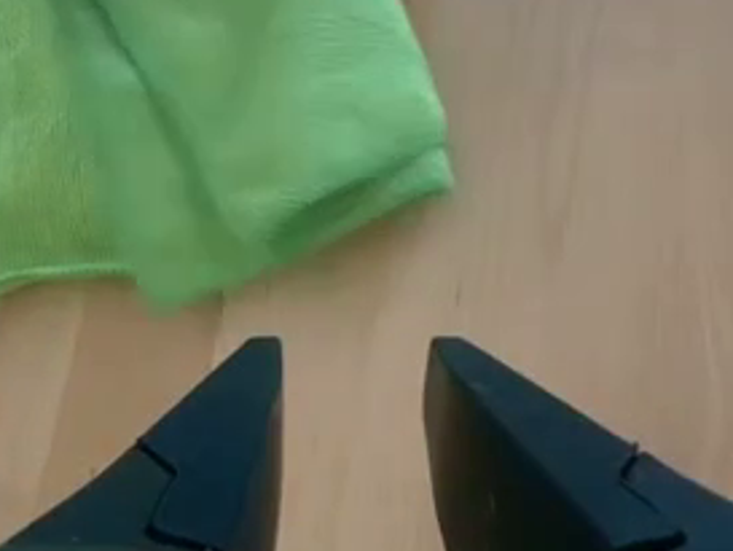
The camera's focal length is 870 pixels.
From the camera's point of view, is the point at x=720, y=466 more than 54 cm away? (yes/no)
no
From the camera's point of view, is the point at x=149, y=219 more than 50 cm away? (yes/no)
no
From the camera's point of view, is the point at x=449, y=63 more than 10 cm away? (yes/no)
yes
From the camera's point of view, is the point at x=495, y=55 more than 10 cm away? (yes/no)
yes
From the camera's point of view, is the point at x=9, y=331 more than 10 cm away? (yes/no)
yes
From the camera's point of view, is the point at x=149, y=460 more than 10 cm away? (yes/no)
no
